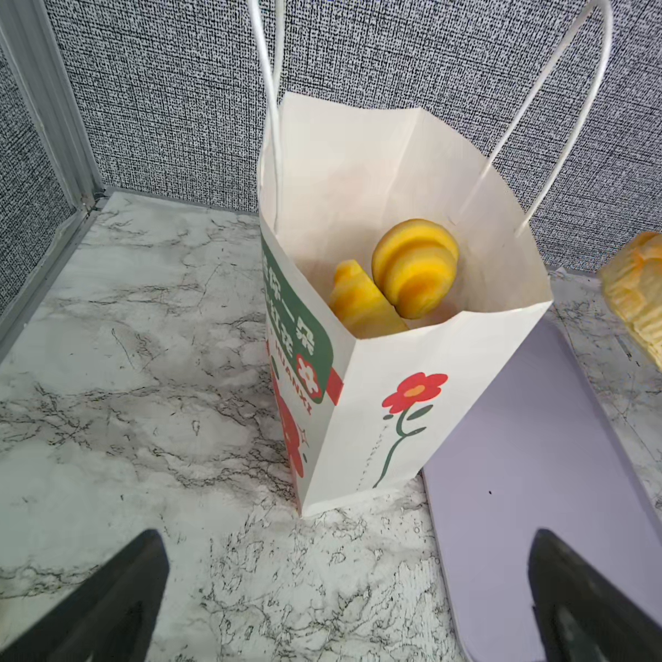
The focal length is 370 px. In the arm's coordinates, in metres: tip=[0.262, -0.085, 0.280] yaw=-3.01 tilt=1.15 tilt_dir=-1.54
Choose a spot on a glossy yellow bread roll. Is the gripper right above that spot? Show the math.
Glossy yellow bread roll: pixel (417, 251)
Going straight down, the gripper lands at: (272, 615)
Error right in the picture ≈ 0.065 m
Error up in the picture ≈ 0.176 m
Picture right, in the arm's axes = (cos(yaw), sin(yaw)) = (cos(-3.01), sin(-3.01)) = (-0.991, -0.131)
Picture up, in the arm's axes = (-sin(yaw), cos(yaw)) = (0.131, -0.991)
Move = error right * picture right + error up * picture up = 0.065 * (-0.991, -0.131) + 0.176 * (0.131, -0.991) = (-0.041, -0.183) m
New position = tip + move = (0.262, -0.085) + (-0.041, -0.183) = (0.221, -0.268) m
Distance to move = sqrt((-0.041)^2 + (-0.183)^2) = 0.188 m
Lined up (within 0.02 m)? 0.188 >= 0.02, so no
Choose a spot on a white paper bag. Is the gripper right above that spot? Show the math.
White paper bag: pixel (373, 398)
Going straight down, the gripper lands at: (272, 615)
Error right in the picture ≈ 0.031 m
Error up in the picture ≈ 0.076 m
Picture right, in the arm's axes = (cos(yaw), sin(yaw)) = (cos(-3.01), sin(-3.01)) = (-0.991, -0.131)
Picture up, in the arm's axes = (-sin(yaw), cos(yaw)) = (0.131, -0.991)
Move = error right * picture right + error up * picture up = 0.031 * (-0.991, -0.131) + 0.076 * (0.131, -0.991) = (-0.021, -0.079) m
New position = tip + move = (0.262, -0.085) + (-0.021, -0.079) = (0.241, -0.164) m
Distance to move = sqrt((-0.021)^2 + (-0.079)^2) = 0.082 m
Lined up (within 0.02 m)? 0.082 >= 0.02, so no
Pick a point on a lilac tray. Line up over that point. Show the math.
Lilac tray: pixel (532, 465)
Going straight down, the gripper lands at: (272, 615)
Error right in the picture ≈ 0.279 m
Error up in the picture ≈ 0.133 m
Picture right, in the arm's axes = (cos(yaw), sin(yaw)) = (cos(-3.01), sin(-3.01)) = (-0.991, -0.131)
Picture up, in the arm's axes = (-sin(yaw), cos(yaw)) = (0.131, -0.991)
Move = error right * picture right + error up * picture up = 0.279 * (-0.991, -0.131) + 0.133 * (0.131, -0.991) = (-0.259, -0.168) m
New position = tip + move = (0.262, -0.085) + (-0.259, -0.168) = (0.003, -0.253) m
Distance to move = sqrt((-0.259)^2 + (-0.168)^2) = 0.309 m
Lined up to begin with (within 0.02 m)? 0.309 >= 0.02, so no
